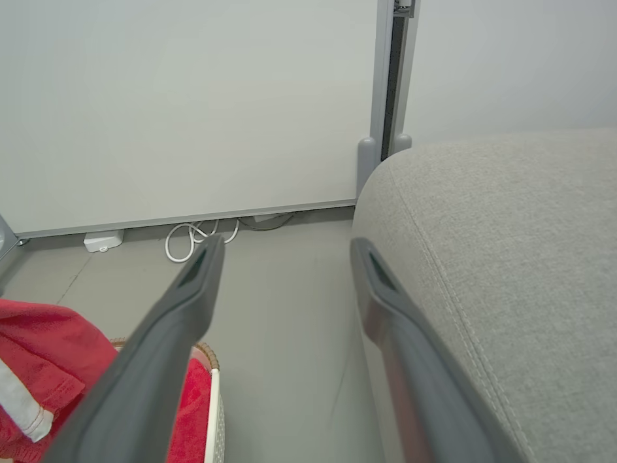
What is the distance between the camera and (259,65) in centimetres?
60.2

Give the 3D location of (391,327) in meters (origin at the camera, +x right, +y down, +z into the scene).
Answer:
(0.019, 0.022, 0.074)

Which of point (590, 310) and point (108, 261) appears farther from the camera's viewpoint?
point (108, 261)

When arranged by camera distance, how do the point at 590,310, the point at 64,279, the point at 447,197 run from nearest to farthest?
1. the point at 590,310
2. the point at 447,197
3. the point at 64,279

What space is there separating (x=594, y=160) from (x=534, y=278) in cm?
20.3

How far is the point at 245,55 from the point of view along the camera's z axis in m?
0.59

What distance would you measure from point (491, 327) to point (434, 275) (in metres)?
0.06

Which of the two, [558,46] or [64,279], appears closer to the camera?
[558,46]

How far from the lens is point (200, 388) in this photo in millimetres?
412

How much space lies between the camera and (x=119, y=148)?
2.203ft

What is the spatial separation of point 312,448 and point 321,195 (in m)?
0.53

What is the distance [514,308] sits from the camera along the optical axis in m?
0.22

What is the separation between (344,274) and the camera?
0.73 meters

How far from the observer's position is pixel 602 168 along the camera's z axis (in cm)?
32.1

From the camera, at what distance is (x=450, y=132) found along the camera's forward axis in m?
0.73

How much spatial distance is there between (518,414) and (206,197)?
2.370 ft

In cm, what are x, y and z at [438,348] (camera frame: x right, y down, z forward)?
(2.8, 2.5, 6.9)

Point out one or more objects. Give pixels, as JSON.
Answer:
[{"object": "lifted garment", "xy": [5, 363]}]
